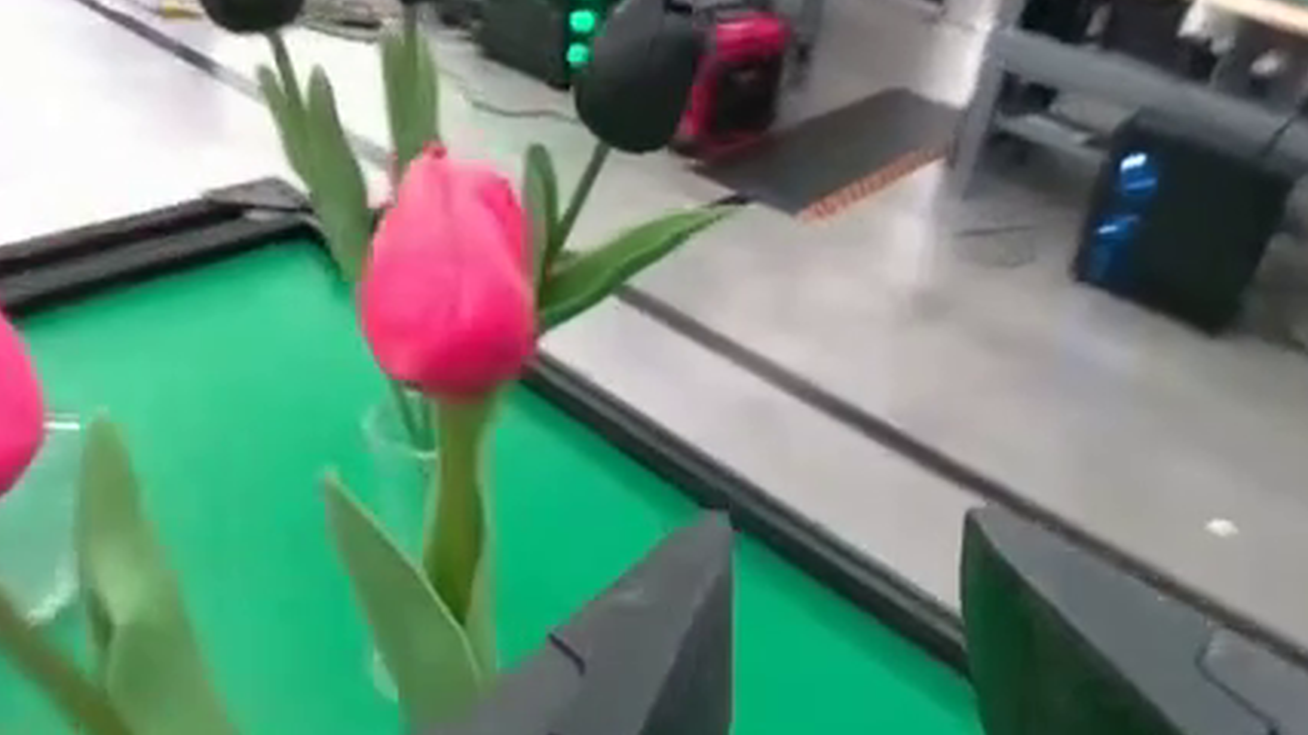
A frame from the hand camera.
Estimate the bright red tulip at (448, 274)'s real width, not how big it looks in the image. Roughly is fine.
around 3 cm
